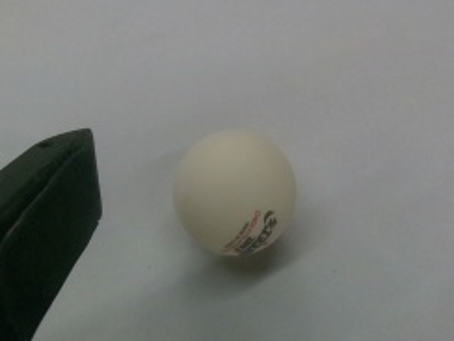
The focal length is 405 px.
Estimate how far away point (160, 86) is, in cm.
19.1
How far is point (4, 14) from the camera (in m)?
0.22
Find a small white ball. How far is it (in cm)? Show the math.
Position in the image: (235, 192)
Opposite edges: (235, 131), (235, 255)
Span in pixels = 255 - 131 = 124 px
True span ~ 3.7 cm
Depth = focal length * true span / span in pixels = 405 * 3.7 / 124 = 12.1 cm
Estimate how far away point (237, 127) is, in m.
0.18
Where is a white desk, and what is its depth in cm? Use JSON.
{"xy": [367, 27], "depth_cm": 23.4}
